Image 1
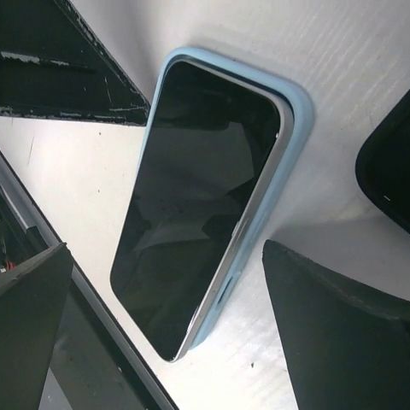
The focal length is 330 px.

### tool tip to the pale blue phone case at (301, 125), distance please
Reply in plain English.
The fingertips are 7.5 centimetres from the pale blue phone case at (301, 125).

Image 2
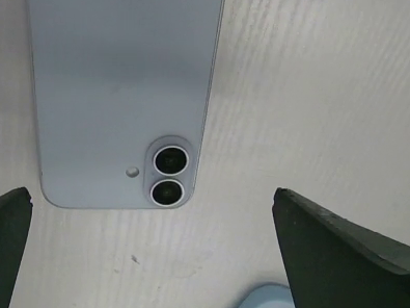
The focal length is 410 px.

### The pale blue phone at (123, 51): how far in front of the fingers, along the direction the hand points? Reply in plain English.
4.9 centimetres.

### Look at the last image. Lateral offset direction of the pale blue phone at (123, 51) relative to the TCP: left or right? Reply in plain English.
left

